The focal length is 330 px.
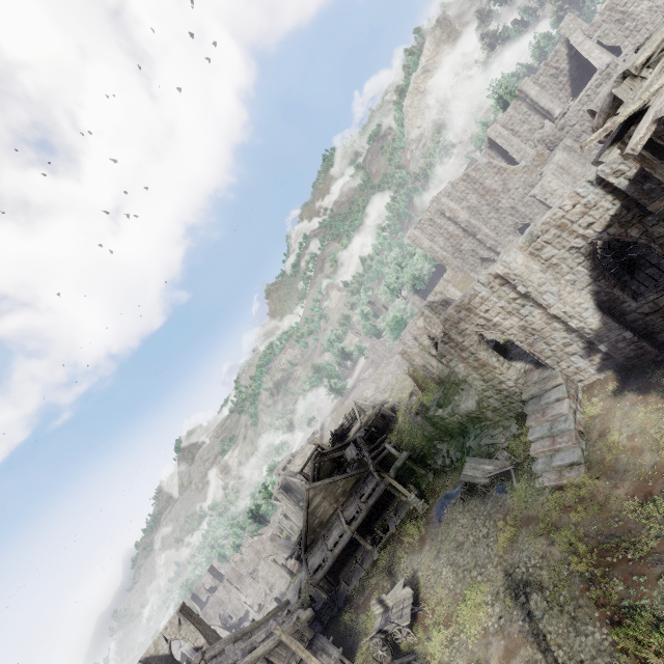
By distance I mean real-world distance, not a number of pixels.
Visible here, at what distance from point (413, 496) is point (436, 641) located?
9.04m

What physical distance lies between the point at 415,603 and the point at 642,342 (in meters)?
16.4

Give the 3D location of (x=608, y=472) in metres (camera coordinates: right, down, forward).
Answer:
(10.96, 5.57, 13.16)

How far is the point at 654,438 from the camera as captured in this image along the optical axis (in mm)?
12375

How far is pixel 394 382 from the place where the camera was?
217 ft

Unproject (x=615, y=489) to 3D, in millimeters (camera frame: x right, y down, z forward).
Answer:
(10757, 5959, 12586)

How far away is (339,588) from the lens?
81.7 feet

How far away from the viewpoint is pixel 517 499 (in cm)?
1577

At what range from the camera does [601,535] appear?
1157 centimetres

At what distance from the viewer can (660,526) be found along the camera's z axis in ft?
35.0

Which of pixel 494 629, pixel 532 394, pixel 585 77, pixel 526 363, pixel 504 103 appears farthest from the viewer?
pixel 504 103

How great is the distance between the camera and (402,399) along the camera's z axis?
55625 mm

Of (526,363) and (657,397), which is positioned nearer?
(657,397)

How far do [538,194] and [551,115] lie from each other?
19.4 m

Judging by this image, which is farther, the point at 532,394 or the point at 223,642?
the point at 223,642

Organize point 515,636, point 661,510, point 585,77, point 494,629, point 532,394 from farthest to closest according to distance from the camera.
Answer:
1. point 585,77
2. point 532,394
3. point 494,629
4. point 515,636
5. point 661,510

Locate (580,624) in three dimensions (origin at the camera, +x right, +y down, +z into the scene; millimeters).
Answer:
(7607, 8941, 10164)

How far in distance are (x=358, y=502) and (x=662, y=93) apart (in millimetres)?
26444

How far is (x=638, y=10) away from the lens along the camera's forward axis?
24.3m

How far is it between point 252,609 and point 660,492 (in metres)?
65.0

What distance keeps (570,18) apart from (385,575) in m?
46.5

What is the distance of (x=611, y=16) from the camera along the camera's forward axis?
2503cm

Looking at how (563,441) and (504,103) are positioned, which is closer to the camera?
(563,441)
